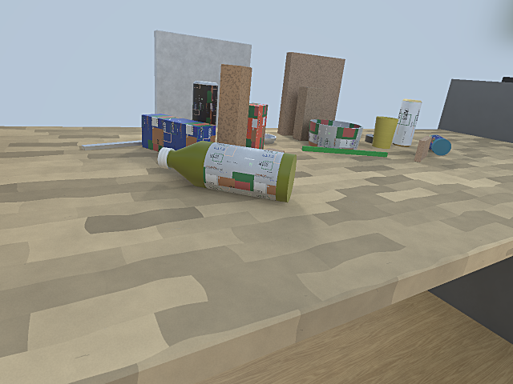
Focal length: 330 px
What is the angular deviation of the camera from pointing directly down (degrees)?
About 70 deg.
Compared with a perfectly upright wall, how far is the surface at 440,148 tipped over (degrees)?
About 0 deg.
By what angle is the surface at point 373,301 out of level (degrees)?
About 90 deg.
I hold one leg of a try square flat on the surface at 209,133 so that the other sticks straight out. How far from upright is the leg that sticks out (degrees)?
About 90 deg.
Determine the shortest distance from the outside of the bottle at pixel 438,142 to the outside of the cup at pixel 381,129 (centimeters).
About 10 cm.
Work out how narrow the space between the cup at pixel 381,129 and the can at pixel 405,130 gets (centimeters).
About 5 cm.
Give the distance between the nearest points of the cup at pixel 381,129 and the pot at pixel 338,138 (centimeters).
About 7 cm.
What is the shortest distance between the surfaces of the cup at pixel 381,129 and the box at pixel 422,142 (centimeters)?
About 8 cm.
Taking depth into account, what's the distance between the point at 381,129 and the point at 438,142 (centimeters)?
About 15 cm.
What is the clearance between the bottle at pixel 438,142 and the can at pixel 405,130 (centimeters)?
About 4 cm.
